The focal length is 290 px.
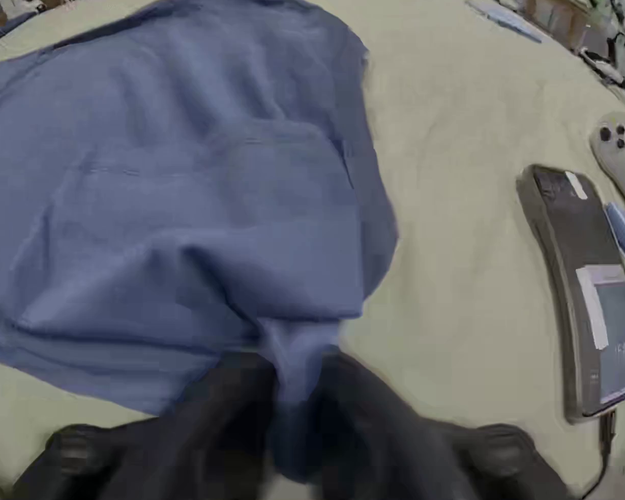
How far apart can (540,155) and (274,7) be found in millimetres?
358

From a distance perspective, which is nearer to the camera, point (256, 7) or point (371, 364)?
point (371, 364)

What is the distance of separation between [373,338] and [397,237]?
5.3 centimetres

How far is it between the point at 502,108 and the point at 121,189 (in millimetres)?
306

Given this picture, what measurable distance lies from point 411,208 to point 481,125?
0.119 metres

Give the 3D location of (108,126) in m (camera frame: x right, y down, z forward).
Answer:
(-0.162, -0.093, 0.176)

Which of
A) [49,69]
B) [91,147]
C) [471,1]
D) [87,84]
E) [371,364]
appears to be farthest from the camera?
[471,1]

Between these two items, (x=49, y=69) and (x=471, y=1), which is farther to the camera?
(x=471, y=1)

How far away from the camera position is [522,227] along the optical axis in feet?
0.486

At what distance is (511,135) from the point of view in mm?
190

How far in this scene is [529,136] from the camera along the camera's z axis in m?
0.193

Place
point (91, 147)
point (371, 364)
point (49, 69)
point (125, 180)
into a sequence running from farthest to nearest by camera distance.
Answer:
point (49, 69), point (91, 147), point (125, 180), point (371, 364)

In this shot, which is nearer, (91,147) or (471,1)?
(91,147)

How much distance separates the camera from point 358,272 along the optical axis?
13.4 cm

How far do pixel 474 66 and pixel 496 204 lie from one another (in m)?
0.208

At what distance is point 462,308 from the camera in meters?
0.126

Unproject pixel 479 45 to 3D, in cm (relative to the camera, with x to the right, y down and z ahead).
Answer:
(24.1, -26.9, 28.9)

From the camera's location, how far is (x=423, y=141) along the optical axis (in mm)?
178

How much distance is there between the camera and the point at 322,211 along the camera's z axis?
14.7 centimetres

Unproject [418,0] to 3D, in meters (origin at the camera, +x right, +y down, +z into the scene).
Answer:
(0.217, -0.458, 0.384)

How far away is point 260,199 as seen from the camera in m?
0.148

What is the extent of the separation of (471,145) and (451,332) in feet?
0.446

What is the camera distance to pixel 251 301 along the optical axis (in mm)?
125
